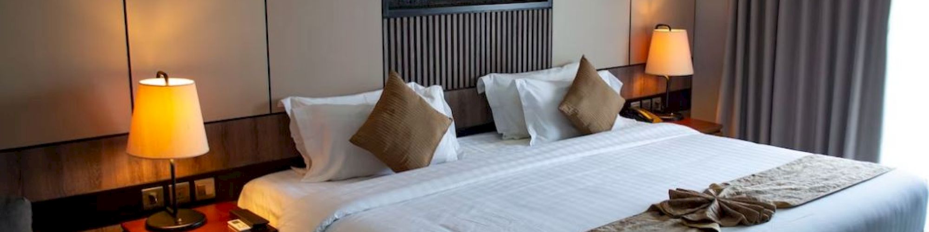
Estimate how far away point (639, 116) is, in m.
4.852
